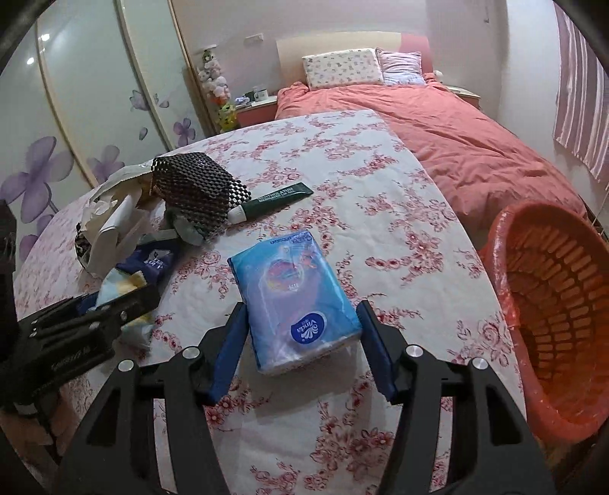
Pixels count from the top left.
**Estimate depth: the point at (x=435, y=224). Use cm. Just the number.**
16.0

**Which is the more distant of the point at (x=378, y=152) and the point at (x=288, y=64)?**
point at (x=288, y=64)

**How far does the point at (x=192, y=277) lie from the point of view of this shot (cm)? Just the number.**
16.6

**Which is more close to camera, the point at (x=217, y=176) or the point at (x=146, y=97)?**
point at (x=217, y=176)

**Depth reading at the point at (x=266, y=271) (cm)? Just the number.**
11.5

